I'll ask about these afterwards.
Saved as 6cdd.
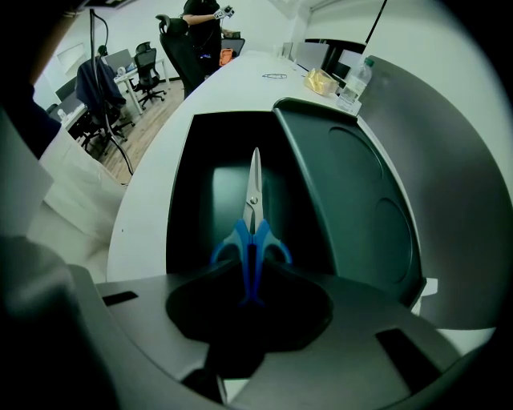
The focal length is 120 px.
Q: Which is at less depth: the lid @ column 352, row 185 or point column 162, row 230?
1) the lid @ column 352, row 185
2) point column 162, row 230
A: 1
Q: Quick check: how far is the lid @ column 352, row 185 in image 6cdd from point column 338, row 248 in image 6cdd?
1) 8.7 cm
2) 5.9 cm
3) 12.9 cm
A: 2
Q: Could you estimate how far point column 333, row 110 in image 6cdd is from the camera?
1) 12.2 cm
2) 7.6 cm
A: 1
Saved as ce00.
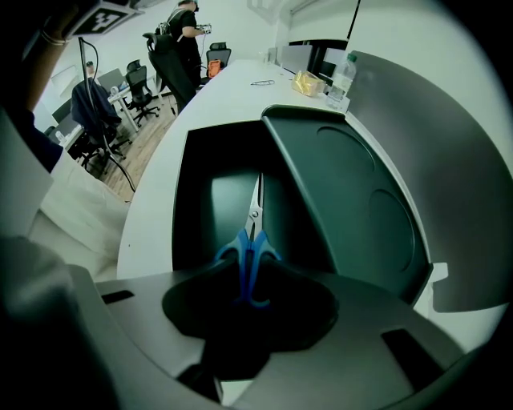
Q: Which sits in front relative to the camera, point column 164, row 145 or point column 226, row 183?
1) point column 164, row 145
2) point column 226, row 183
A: 2
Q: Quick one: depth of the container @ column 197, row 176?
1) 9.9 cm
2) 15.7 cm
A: 2
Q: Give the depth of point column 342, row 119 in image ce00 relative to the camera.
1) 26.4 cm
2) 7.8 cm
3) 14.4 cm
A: 3
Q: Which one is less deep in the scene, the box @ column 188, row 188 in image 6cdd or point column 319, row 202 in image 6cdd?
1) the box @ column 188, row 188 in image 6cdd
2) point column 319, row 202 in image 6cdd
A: 2
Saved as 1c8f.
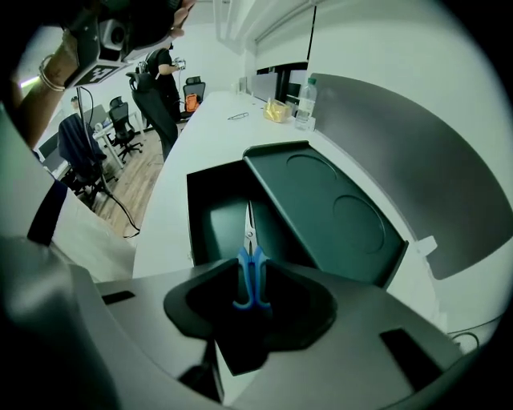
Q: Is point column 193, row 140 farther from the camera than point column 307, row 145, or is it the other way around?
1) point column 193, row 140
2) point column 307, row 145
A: 1
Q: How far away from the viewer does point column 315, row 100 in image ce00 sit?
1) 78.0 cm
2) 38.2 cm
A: 2
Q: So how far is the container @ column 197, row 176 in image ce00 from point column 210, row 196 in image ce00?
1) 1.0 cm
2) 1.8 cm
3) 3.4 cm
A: 3
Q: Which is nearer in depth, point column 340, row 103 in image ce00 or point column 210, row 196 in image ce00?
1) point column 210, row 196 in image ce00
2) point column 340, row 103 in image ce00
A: 1
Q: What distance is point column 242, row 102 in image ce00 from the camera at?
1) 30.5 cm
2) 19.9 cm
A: 1
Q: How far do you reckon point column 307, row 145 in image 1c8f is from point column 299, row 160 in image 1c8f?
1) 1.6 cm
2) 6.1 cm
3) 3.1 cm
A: 2
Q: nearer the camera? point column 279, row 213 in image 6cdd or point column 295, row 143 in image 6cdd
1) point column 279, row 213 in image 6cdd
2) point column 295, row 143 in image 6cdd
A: 2
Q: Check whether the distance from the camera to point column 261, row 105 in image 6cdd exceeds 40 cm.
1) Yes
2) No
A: 2
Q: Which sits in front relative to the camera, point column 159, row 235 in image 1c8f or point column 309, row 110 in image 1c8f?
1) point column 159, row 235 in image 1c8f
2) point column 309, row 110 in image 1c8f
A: 1
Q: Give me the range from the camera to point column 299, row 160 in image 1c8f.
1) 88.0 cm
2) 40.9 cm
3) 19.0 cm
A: 3
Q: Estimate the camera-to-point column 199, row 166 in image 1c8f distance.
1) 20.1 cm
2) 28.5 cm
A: 2
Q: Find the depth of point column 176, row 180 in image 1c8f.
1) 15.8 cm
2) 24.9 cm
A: 2
